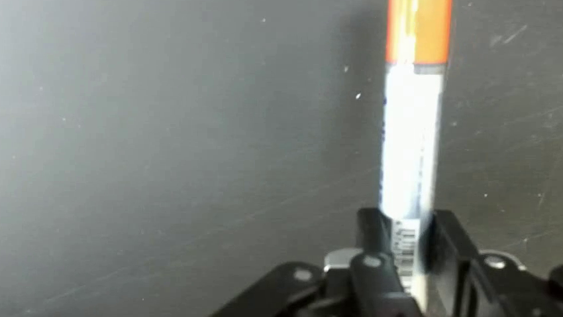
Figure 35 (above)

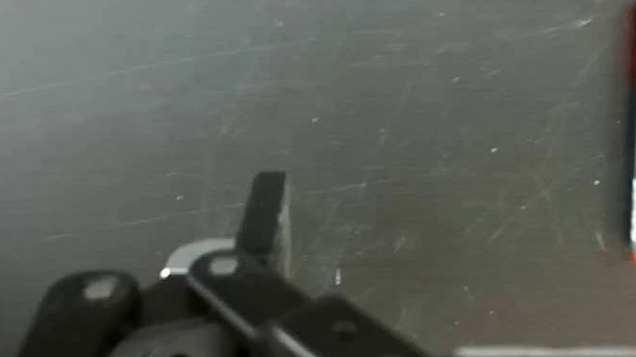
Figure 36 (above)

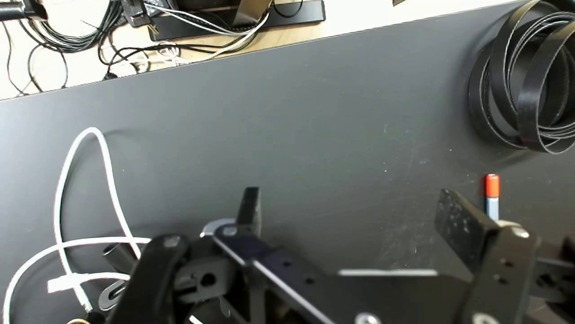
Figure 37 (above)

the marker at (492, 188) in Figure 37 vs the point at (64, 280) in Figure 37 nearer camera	The point at (64, 280) in Figure 37
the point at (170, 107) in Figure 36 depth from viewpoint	28 cm
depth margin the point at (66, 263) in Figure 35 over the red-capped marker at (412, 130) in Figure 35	9 cm
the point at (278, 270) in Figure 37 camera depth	9 cm
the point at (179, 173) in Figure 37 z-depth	45 cm
